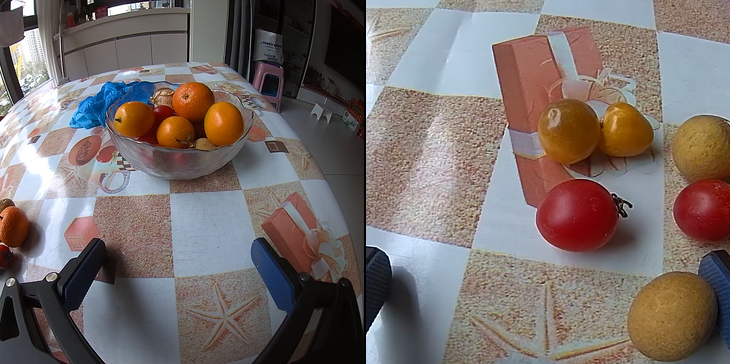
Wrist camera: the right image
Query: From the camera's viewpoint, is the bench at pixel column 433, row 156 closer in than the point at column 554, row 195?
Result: Nope
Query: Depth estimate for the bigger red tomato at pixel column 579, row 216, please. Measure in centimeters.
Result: 10.7 cm
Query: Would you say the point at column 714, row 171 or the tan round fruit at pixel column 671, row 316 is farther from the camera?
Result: The point at column 714, row 171
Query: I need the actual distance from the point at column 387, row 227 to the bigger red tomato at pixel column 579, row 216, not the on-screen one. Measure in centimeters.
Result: 7.0 cm
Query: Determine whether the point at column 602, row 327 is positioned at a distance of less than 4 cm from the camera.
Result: Nope
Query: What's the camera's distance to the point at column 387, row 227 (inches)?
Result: 4.9 in
